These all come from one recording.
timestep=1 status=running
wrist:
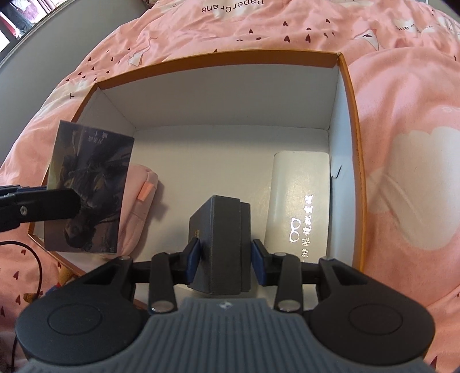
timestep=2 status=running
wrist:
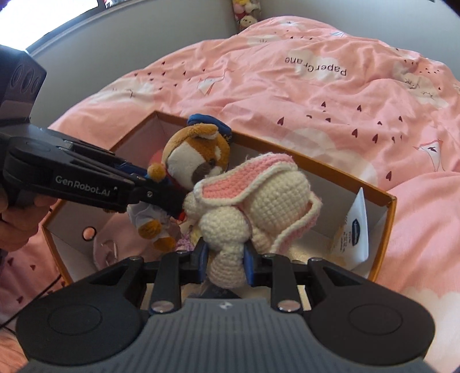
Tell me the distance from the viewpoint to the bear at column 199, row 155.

174mm.

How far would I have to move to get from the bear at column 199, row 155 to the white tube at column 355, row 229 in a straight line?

140mm.

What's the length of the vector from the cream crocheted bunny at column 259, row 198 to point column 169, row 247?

97mm.

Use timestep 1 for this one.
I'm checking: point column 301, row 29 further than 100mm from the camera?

Yes.

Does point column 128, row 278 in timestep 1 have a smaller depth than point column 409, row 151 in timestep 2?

Yes.

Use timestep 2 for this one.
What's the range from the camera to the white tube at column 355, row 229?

145mm.

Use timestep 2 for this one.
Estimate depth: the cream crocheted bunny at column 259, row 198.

119mm.

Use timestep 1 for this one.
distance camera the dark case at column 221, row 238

137mm.

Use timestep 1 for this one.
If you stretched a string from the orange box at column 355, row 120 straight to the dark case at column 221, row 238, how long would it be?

116mm.

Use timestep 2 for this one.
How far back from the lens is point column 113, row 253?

230mm.

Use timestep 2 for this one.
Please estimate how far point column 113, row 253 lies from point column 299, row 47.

641mm.

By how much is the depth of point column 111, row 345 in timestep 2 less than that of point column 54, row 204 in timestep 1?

60mm.

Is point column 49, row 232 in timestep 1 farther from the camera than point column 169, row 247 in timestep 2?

No.

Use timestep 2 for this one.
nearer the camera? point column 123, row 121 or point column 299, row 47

Point column 123, row 121.

